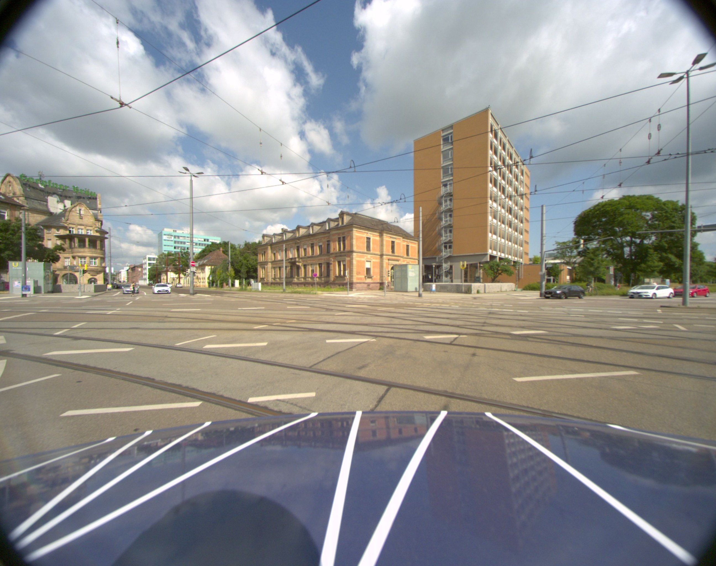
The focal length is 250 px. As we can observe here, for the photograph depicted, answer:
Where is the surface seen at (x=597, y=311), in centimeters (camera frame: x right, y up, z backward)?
(1398, -150, -1474)

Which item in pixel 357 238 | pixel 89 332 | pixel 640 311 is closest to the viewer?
pixel 89 332

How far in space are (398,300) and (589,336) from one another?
16.8 meters

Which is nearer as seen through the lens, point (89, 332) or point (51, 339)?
point (51, 339)

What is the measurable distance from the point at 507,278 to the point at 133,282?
204 ft

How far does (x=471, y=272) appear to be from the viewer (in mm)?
59470

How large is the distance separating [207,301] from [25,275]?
1268 inches

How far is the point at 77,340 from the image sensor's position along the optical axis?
7.46m

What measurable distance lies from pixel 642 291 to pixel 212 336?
126 feet

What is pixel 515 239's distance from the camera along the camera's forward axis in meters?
70.5

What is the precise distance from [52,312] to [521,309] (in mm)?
27701

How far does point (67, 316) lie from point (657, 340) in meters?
24.4

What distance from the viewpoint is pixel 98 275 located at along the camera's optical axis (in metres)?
58.0

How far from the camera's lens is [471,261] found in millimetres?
55706

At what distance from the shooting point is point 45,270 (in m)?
33.3

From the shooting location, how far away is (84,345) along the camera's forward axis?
22.7ft

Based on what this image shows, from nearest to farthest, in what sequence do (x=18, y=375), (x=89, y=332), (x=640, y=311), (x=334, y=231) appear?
(x=18, y=375) < (x=89, y=332) < (x=640, y=311) < (x=334, y=231)

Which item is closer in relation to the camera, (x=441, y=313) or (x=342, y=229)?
(x=441, y=313)

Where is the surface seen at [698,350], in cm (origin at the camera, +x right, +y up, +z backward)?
(881, -168, -654)

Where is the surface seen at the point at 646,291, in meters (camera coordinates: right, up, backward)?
(29.42, -0.54, -25.78)

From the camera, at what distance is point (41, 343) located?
7113 mm

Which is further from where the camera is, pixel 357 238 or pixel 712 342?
pixel 357 238

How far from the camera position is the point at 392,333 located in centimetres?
873
